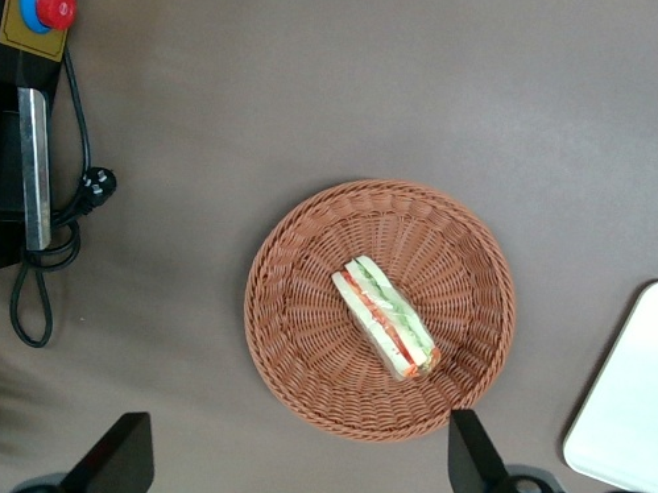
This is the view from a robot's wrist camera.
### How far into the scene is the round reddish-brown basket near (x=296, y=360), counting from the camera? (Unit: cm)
59.8 centimeters

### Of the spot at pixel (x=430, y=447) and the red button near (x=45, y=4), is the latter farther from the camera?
No

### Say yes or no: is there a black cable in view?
Yes, there is a black cable in view.

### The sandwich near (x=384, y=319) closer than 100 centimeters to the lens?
Yes

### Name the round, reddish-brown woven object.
It is a wicker basket.

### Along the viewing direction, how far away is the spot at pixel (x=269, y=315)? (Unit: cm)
57.7 centimeters

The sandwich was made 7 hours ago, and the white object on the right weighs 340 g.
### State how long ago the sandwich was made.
7 hours ago

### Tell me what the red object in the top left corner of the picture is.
It is a red push button.

